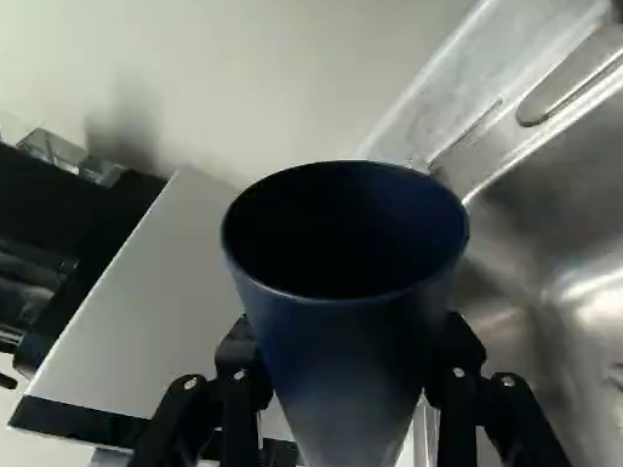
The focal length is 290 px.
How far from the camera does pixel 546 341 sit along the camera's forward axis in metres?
0.31

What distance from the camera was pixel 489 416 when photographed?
0.10 m

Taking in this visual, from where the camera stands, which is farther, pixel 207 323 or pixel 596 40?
pixel 207 323

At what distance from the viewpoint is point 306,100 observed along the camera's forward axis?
1.470 ft

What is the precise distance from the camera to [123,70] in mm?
476

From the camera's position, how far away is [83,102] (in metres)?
0.53

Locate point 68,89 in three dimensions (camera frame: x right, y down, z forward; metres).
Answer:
(-0.386, -0.229, 0.517)

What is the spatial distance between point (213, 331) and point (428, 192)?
0.35 metres

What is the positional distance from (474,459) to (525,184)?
30.6 centimetres

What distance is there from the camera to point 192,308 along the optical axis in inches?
15.01

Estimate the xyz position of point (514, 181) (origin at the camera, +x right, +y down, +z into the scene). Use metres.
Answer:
(0.222, -0.057, 0.295)

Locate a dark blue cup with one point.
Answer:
(348, 346)

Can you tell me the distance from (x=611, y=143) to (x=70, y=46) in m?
0.69

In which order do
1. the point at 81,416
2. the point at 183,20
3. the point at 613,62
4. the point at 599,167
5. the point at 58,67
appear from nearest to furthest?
the point at 613,62 → the point at 599,167 → the point at 81,416 → the point at 183,20 → the point at 58,67

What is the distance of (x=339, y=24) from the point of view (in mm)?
368

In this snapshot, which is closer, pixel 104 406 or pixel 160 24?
pixel 104 406

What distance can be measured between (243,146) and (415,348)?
50.9 cm

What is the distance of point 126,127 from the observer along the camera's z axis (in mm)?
554
